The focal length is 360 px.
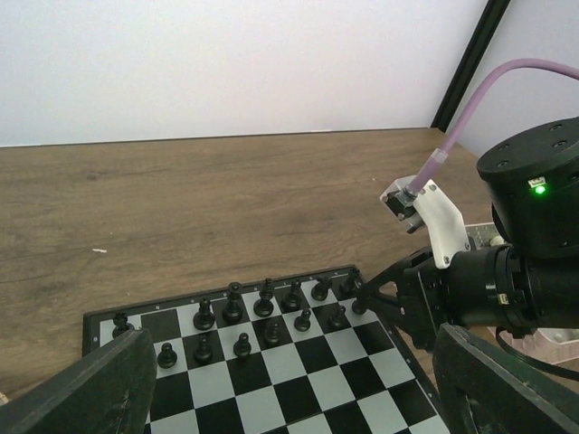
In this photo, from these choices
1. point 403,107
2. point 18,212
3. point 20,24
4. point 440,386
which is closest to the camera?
point 440,386

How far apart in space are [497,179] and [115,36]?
0.526 m

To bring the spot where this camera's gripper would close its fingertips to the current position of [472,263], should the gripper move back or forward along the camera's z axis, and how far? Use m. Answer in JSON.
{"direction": "forward", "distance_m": 0.156}

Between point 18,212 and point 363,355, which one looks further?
point 18,212

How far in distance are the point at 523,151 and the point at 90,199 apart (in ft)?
1.515

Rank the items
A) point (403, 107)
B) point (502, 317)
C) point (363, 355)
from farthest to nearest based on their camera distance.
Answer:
point (403, 107) > point (363, 355) > point (502, 317)

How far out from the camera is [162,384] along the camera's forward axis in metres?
0.276

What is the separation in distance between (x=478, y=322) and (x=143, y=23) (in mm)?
550

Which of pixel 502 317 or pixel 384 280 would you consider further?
pixel 384 280

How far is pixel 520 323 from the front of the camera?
228mm

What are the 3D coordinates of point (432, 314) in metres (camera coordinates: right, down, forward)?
(0.100, 0.067, 0.253)

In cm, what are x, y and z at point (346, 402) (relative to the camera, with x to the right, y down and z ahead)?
(4.4, 15.1, 29.1)

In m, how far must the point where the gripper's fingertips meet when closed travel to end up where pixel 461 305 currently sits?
0.199

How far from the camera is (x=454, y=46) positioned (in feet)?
2.482

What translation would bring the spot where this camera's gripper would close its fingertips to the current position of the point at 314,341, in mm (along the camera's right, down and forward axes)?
(19, 78, 235)

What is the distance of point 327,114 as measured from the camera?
2.411ft

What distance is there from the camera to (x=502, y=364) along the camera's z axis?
6.8 centimetres

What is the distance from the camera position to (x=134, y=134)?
0.595 m

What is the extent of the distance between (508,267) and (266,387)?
0.668ft

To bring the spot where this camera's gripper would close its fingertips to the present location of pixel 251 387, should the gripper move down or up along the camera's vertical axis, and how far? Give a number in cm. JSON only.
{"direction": "down", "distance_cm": 10.2}

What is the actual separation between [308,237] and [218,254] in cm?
11.9

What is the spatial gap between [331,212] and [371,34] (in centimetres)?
37.4

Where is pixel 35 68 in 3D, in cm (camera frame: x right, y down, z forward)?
(-35.2, -20.8, 47.9)

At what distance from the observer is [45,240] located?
38.5cm

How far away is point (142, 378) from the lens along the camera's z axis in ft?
0.286

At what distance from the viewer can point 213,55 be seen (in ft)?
1.854

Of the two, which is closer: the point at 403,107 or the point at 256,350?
the point at 256,350
